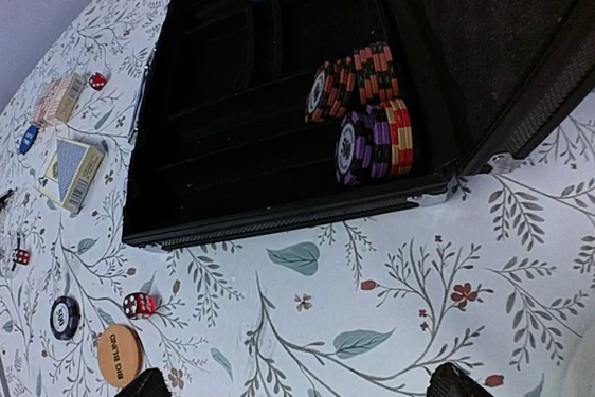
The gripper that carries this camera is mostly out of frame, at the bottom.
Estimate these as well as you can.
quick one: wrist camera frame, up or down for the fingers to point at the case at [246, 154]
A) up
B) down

A

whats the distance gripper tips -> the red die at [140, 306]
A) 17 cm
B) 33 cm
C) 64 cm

A

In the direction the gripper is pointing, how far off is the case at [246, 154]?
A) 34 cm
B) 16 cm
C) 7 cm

B

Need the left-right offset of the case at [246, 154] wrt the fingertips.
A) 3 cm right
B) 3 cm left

B

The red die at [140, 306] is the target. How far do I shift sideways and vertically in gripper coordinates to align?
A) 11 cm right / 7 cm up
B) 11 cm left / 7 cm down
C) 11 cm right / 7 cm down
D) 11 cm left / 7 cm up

B

